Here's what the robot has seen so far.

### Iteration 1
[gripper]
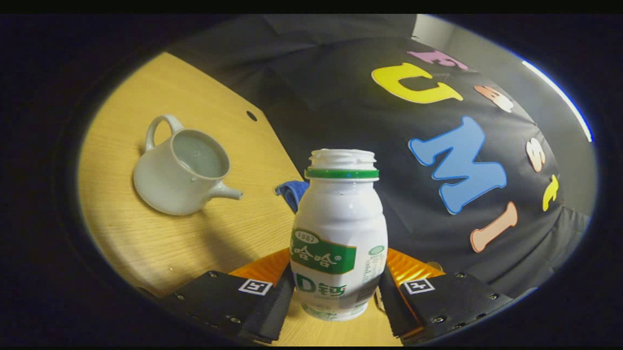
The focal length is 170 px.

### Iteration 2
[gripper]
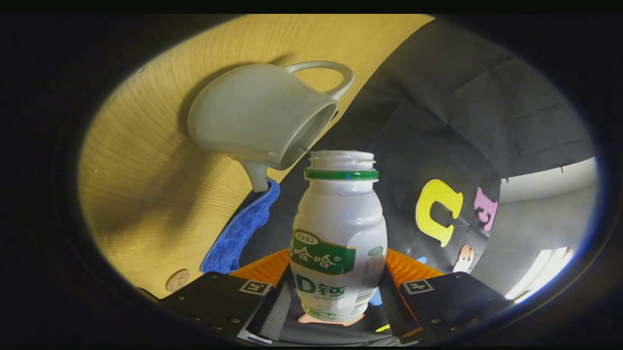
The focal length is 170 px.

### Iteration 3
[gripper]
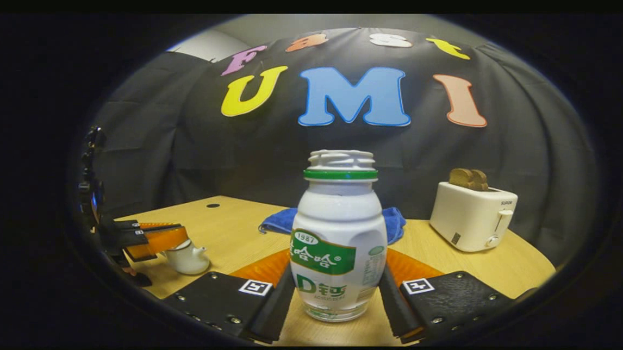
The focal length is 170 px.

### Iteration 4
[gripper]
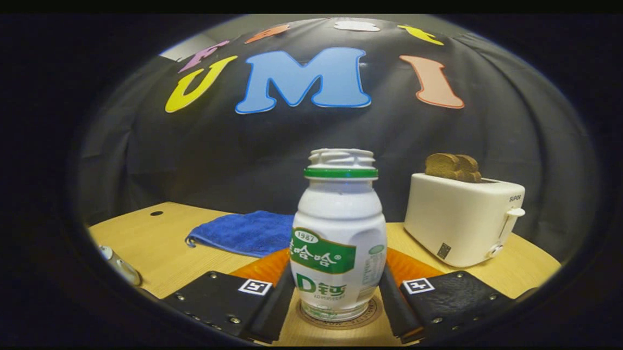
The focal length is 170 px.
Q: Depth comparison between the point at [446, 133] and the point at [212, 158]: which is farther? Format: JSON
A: {"result": "point at [212, 158]"}
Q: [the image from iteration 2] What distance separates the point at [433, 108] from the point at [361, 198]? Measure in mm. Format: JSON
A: {"result_mm": 811}
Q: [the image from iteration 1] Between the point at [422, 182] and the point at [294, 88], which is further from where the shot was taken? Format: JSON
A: {"result": "point at [294, 88]"}
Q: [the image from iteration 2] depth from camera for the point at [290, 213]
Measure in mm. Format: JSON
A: {"result_mm": 491}
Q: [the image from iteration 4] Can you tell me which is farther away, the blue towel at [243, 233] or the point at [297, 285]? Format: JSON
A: {"result": "blue towel at [243, 233]"}
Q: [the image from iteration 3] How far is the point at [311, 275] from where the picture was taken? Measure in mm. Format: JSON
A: {"result_mm": 80}
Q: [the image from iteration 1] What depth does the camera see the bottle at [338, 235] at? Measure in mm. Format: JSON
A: {"result_mm": 74}
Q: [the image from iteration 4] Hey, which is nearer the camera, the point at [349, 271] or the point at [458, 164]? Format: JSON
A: {"result": "point at [349, 271]"}
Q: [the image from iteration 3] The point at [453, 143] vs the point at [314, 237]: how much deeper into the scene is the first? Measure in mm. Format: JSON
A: {"result_mm": 287}
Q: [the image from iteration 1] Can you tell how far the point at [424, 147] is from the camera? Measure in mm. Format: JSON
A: {"result_mm": 441}
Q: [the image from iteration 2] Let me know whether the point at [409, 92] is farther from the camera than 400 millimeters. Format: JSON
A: {"result": true}
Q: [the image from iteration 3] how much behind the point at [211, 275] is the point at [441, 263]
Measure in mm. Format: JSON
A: {"result_mm": 127}
